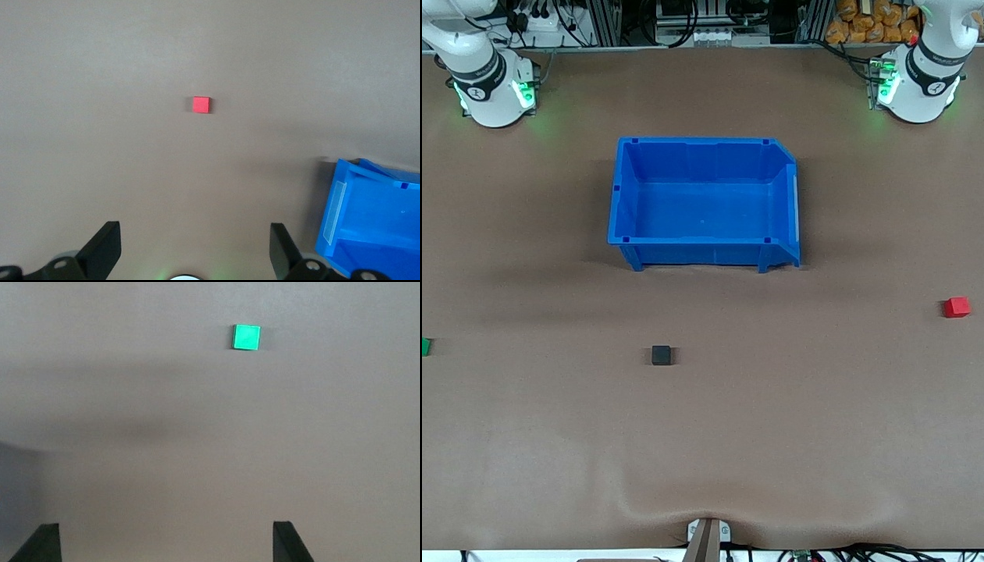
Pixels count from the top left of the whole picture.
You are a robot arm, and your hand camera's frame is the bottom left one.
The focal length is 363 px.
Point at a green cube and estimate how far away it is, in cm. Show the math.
Pixel: (245, 337)
Endpoints: (232, 336), (259, 338)
Apparent size = √((259 − 232)² + (338 − 336)²) = 27 px
Physical size ≈ 4.0 cm
Depth = focal length × physical size / apparent size = 363 × 4.0 / 27 = 53.8 cm
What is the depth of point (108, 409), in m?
0.601
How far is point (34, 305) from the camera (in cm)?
57.2
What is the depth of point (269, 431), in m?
0.594
